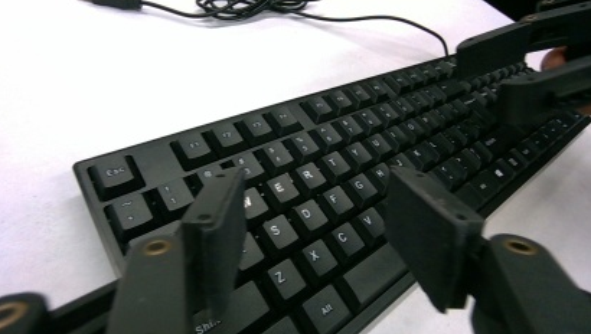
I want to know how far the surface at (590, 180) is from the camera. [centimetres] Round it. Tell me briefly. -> Depth: 28 centimetres.
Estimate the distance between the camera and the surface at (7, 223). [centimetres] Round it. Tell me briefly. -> It's roughly 13 centimetres from the lens.
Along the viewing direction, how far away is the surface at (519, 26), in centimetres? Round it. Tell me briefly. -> Approximately 19 centimetres.
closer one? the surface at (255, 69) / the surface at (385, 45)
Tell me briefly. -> That would be the surface at (255, 69).
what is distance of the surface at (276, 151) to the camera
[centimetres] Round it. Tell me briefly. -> I'd estimate 17 centimetres.
